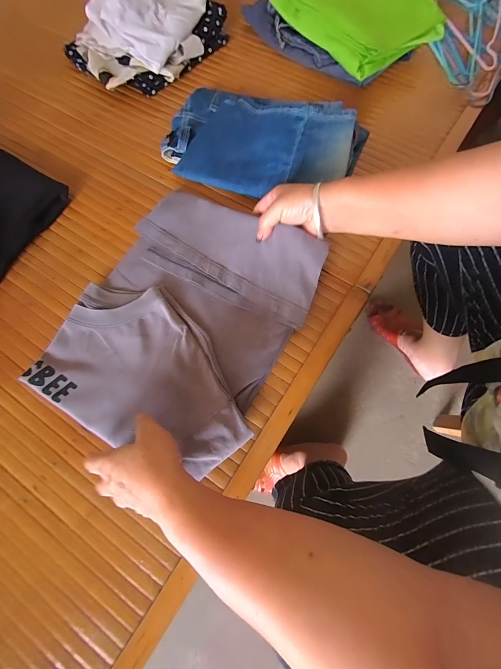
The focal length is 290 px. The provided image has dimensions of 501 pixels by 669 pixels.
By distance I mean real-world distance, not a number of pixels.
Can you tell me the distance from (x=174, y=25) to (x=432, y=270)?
2.044ft

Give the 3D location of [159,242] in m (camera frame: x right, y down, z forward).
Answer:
(-0.139, -0.139, 0.443)

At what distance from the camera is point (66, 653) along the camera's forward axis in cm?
30.7

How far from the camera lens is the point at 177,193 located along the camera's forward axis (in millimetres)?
456

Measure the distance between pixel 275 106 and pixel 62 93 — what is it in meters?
0.426

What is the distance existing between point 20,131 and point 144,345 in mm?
503

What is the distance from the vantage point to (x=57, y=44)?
2.067 feet

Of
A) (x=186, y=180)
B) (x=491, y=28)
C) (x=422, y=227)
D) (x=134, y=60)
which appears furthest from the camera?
(x=491, y=28)

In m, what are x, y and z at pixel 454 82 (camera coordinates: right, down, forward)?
(0.381, -0.470, 0.543)

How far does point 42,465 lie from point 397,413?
676 millimetres

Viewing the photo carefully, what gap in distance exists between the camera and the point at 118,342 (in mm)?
396

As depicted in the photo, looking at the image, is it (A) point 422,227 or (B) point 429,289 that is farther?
(B) point 429,289

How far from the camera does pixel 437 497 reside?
11.37 inches

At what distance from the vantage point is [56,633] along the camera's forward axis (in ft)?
1.021

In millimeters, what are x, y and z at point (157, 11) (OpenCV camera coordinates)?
(-165, -572, 516)

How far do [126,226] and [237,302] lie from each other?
0.228 metres

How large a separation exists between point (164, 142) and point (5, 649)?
0.681 meters

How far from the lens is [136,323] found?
40.0cm

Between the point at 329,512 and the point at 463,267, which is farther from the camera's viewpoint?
the point at 463,267

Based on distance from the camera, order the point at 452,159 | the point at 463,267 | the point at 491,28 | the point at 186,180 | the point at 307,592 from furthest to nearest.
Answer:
1. the point at 491,28
2. the point at 186,180
3. the point at 463,267
4. the point at 452,159
5. the point at 307,592

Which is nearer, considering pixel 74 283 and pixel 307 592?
pixel 307 592

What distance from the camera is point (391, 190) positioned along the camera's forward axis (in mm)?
303

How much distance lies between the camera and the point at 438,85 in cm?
54.8
